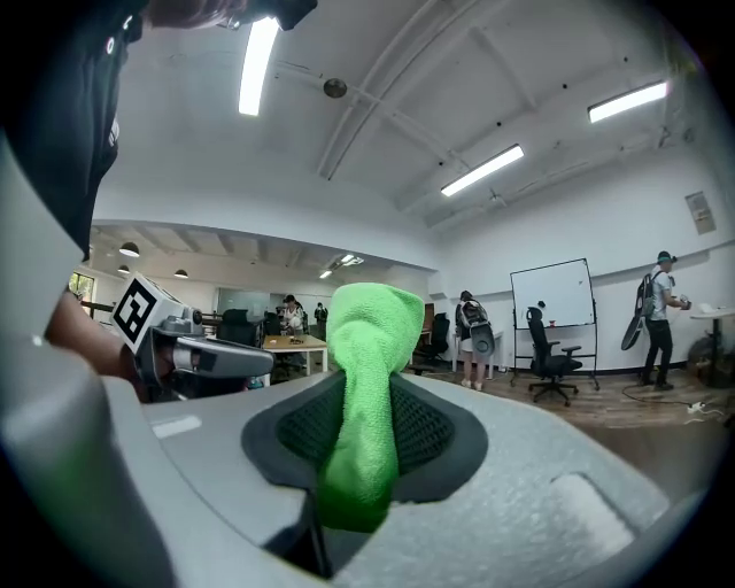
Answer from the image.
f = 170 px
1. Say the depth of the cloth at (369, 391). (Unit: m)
About 0.086 meters
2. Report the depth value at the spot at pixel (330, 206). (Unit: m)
About 2.522 meters
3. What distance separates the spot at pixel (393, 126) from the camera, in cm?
About 175.9 centimeters
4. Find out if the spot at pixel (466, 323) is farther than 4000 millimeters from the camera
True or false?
False
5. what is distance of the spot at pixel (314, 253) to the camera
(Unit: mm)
About 5197 millimeters
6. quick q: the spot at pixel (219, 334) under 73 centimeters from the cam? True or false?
False
